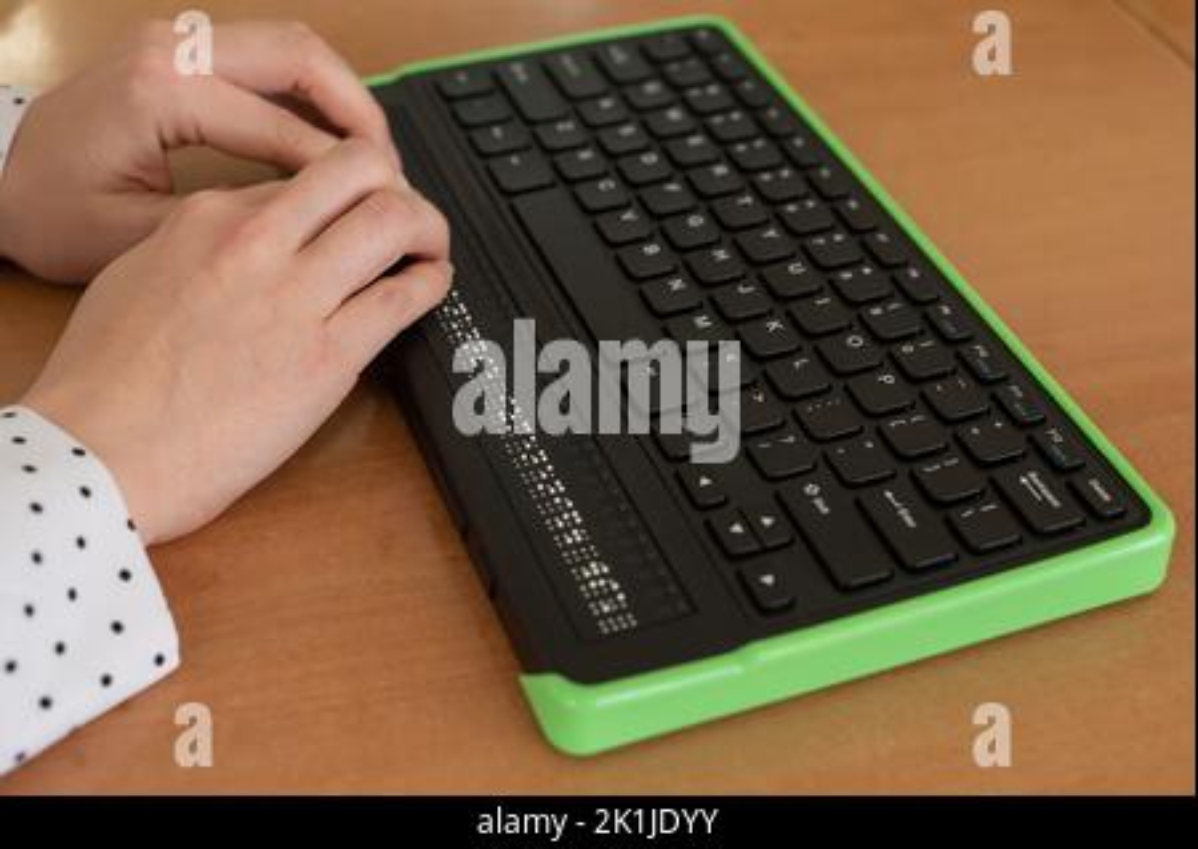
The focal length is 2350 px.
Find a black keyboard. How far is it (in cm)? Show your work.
Position in the image: (807, 320)
Edge pixels: (520, 59), (999, 565)
Size in pixels = sqrt((999 - 520)^2 + (565 - 59)^2) = 697 px
True size: about 20.4 cm
Distance from the camera = focal length * true size / size in pixels = 2350 * 20.4 / 697 = 68.8 cm
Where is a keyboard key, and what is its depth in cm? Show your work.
Position in the image: (584, 267)
Edge pixels: (528, 195), (645, 341)
Size in pixels = sqrt((645 - 528)^2 + (341 - 195)^2) = 187 px
True size: about 5.7 cm
Distance from the camera = focal length * true size / size in pixels = 2350 * 5.7 / 187 = 71.6 cm
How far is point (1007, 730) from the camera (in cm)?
61.3
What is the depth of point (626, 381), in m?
0.670
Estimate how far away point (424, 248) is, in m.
0.697
